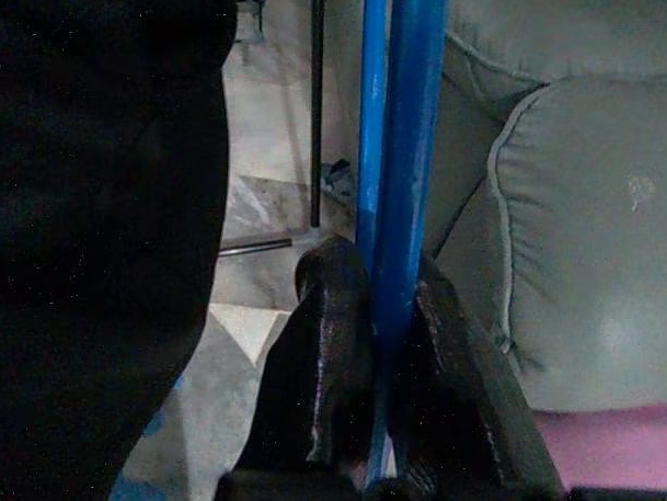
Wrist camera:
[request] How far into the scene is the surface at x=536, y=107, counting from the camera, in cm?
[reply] 32.6 centimeters
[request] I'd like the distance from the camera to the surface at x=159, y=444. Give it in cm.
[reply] 68.3 centimeters
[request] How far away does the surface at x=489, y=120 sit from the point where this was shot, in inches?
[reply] 15.2 inches
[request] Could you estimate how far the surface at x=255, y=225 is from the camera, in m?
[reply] 0.868 meters
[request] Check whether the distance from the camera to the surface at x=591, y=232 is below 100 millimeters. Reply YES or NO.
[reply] NO
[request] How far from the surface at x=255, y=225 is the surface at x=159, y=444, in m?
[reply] 0.407 meters
